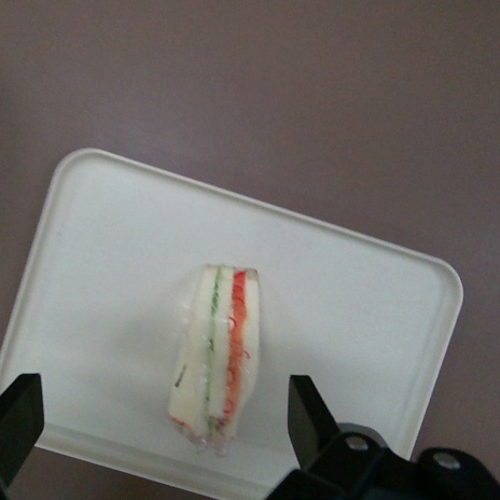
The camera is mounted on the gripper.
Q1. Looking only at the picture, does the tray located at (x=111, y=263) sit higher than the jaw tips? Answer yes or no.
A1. Yes

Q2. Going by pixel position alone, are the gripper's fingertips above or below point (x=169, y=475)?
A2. Above

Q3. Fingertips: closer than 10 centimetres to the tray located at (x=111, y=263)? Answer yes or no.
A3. No

